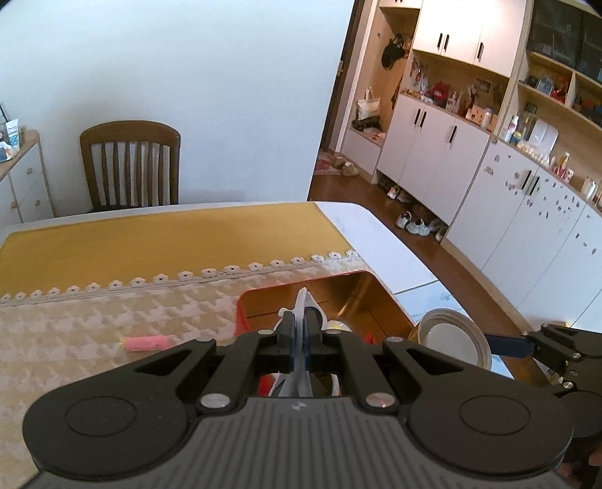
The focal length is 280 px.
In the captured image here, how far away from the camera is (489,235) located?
5.466 feet

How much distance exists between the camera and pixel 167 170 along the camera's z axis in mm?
951

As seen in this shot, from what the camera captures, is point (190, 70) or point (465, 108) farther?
point (465, 108)

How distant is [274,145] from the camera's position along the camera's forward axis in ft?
4.035

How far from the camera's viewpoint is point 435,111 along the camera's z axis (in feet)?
6.168

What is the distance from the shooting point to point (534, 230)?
1340 mm

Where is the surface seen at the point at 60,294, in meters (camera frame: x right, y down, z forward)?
(-0.341, 0.063, 0.291)

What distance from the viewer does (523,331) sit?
1436 mm

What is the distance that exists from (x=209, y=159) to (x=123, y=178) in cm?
38.4

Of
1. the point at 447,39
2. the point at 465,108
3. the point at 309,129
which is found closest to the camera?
the point at 309,129

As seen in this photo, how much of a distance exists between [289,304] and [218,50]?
1.012 meters

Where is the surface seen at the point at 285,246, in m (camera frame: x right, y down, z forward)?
(-0.023, -0.008, 0.480)

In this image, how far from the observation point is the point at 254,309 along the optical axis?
0.327m

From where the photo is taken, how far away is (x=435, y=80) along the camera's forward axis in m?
2.066

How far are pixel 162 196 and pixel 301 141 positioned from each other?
0.688m

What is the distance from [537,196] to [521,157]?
281mm

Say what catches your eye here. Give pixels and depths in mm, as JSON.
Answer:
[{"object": "pink cylinder", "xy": [147, 343], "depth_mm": 272}]

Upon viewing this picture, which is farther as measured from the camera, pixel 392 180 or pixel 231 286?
pixel 392 180
